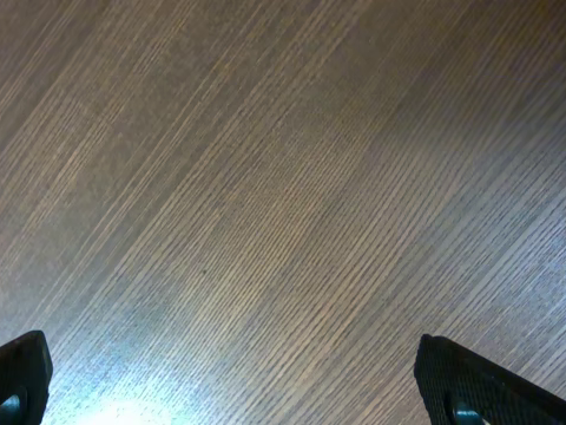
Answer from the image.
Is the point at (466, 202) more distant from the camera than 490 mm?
No.
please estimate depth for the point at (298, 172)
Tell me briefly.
Estimated at 235 mm.
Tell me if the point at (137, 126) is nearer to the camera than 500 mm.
Yes.
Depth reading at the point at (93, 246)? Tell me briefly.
I'd estimate 244 mm.
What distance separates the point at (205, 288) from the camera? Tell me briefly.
About 237 mm from the camera.
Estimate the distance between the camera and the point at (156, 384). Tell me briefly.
The depth is 237 mm.
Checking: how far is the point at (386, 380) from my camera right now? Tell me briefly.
It's roughly 227 mm from the lens.
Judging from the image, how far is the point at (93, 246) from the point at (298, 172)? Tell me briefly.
Somewhere around 143 mm.
